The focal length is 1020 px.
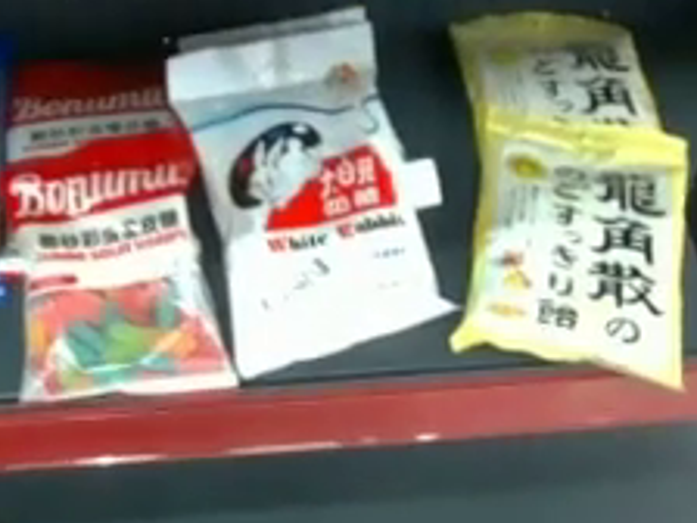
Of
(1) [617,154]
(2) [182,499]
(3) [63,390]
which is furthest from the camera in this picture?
(2) [182,499]

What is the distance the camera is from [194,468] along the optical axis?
98.9 cm

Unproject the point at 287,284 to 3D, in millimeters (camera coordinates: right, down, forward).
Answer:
(-39, 14, 626)

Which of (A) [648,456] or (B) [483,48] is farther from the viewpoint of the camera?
(A) [648,456]

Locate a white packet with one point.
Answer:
(294,194)

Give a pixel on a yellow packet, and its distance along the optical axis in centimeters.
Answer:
[574,222], 67.6 centimeters

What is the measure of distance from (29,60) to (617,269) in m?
0.44

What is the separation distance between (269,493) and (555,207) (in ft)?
1.48

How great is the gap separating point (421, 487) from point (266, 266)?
1.483 feet

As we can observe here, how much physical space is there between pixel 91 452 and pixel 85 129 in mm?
218

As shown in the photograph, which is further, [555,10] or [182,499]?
[182,499]

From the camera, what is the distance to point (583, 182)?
0.70 m

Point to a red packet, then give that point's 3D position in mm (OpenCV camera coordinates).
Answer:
[110,269], at (-145, 5, 610)

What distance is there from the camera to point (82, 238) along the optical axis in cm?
61.3

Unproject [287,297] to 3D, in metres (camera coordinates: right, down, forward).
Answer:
(-0.039, 0.022, 0.625)

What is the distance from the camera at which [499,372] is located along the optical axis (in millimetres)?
635

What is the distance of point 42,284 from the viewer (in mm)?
604

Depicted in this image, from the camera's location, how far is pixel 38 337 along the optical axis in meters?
0.60

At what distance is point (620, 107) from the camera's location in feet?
2.44

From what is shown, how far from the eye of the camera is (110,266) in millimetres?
610
